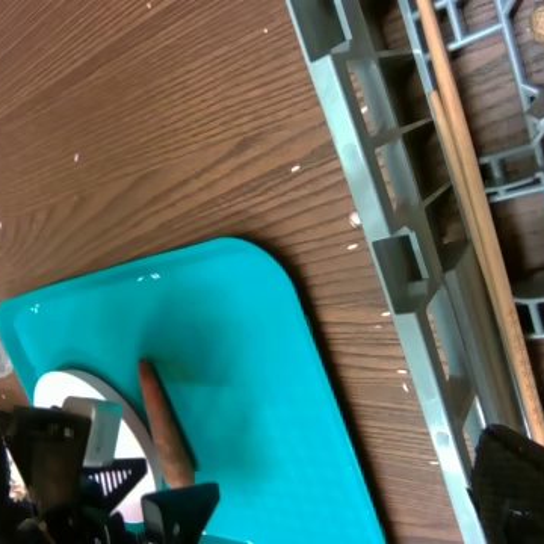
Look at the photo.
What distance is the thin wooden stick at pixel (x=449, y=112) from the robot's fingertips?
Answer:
0.190 metres
